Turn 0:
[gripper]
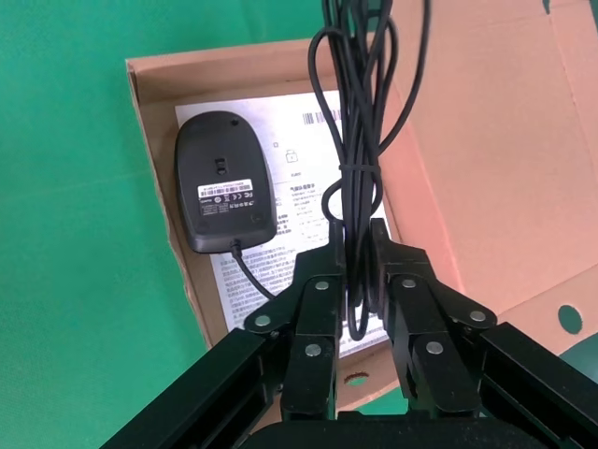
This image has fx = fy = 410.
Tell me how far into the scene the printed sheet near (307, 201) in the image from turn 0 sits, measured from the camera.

32.5 cm

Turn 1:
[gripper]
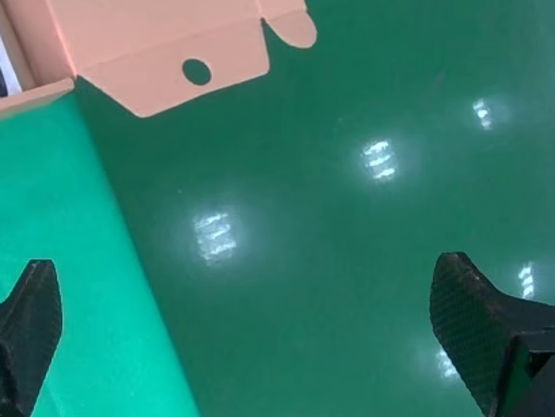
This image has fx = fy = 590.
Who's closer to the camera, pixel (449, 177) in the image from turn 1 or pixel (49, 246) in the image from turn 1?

pixel (49, 246) in the image from turn 1

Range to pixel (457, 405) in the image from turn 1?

74.0 cm

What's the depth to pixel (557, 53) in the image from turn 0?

35.6 cm

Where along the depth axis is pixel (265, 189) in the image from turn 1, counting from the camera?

57.3 cm

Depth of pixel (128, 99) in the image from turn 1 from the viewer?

41.1 cm

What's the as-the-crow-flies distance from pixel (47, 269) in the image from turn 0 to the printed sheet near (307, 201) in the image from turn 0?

18.0 cm

